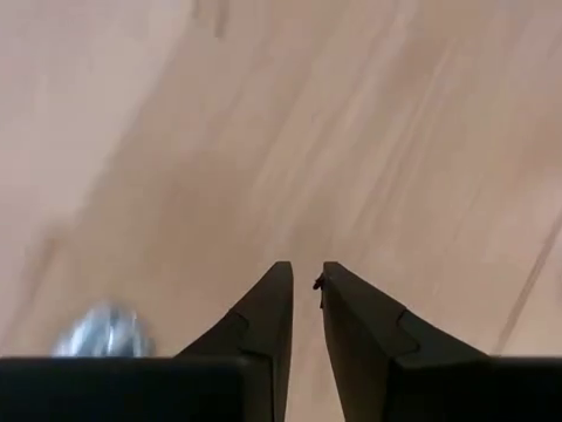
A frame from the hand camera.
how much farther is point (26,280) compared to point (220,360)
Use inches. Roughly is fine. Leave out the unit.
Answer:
4
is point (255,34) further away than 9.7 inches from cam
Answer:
no
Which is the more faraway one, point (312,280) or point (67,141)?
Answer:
point (312,280)
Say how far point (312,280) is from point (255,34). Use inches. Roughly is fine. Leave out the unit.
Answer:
4
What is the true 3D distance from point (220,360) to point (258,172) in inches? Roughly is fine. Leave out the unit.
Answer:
4
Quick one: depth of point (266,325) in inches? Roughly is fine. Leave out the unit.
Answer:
3
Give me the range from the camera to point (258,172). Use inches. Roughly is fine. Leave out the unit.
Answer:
6
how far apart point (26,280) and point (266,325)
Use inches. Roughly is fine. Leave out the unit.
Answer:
4
